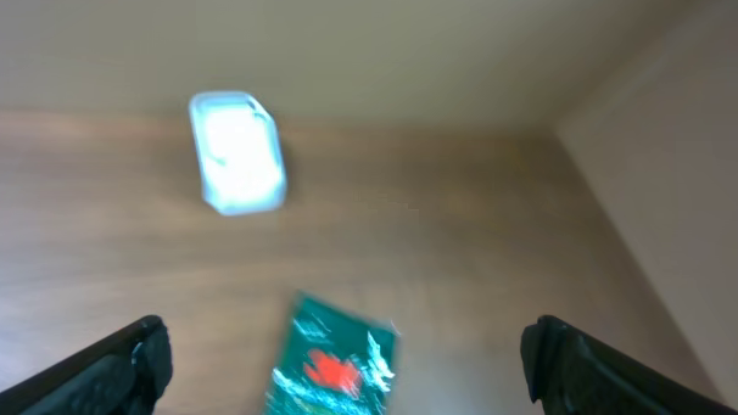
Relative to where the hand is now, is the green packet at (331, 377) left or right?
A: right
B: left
B
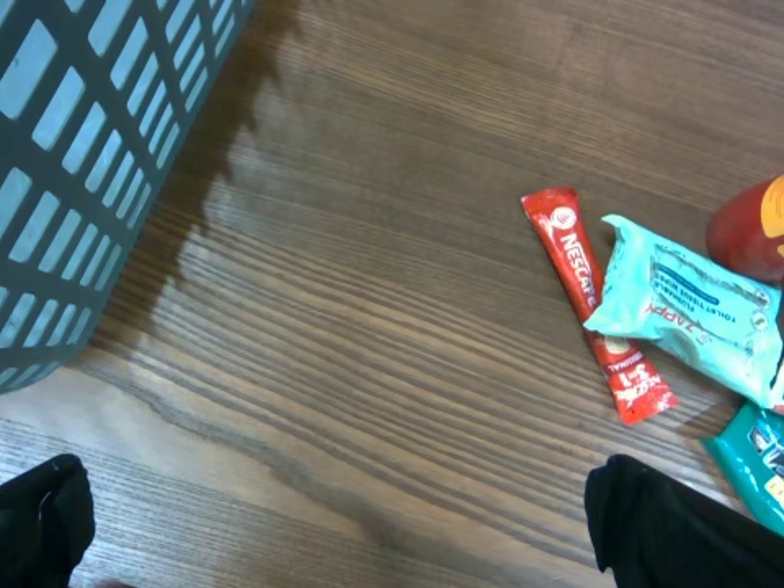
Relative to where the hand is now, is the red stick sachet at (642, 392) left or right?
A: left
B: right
B
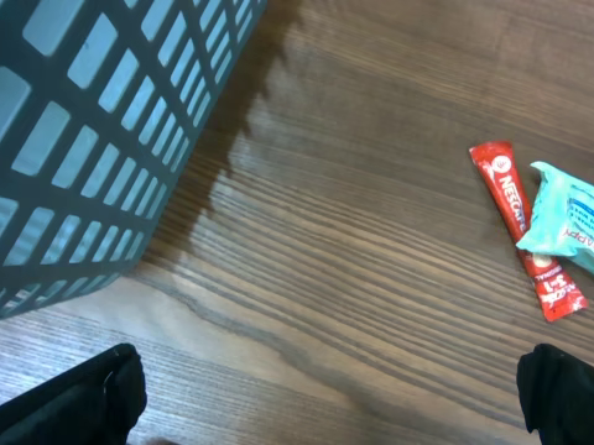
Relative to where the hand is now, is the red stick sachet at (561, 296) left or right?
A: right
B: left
A
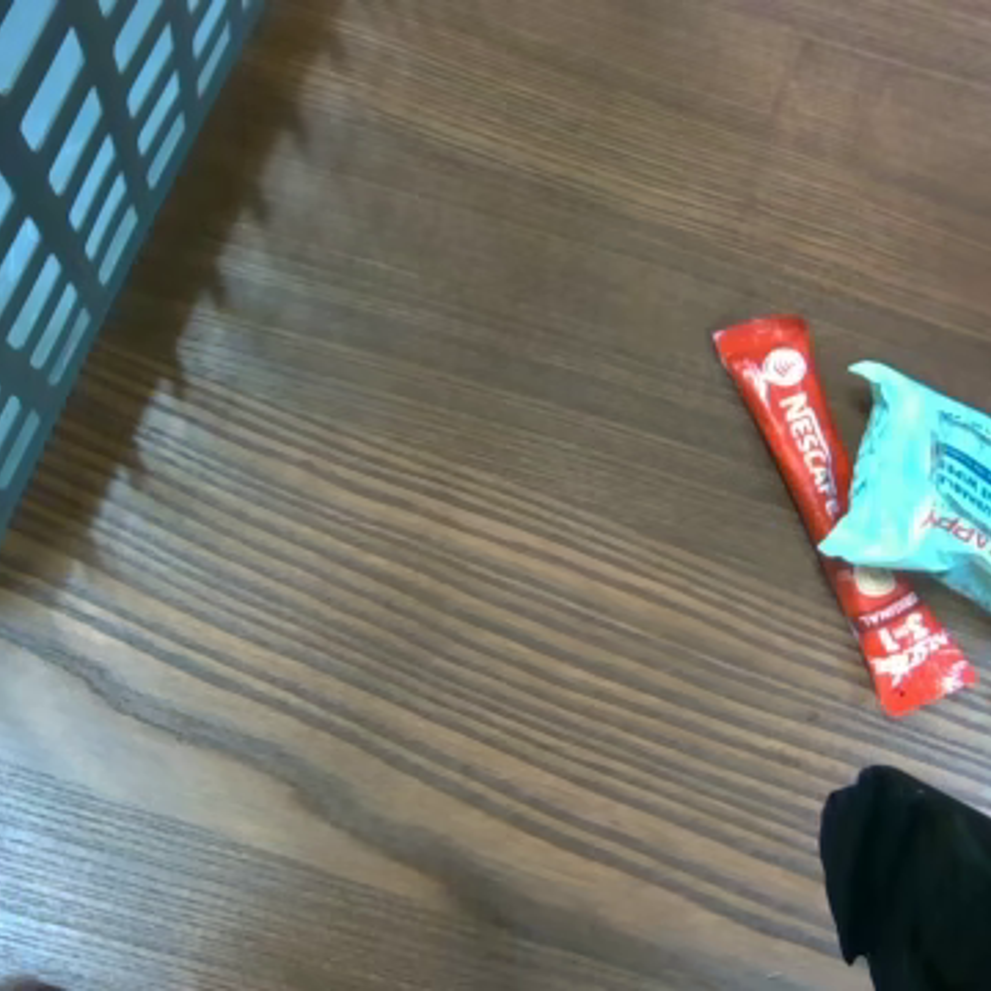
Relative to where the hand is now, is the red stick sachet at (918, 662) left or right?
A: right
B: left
A
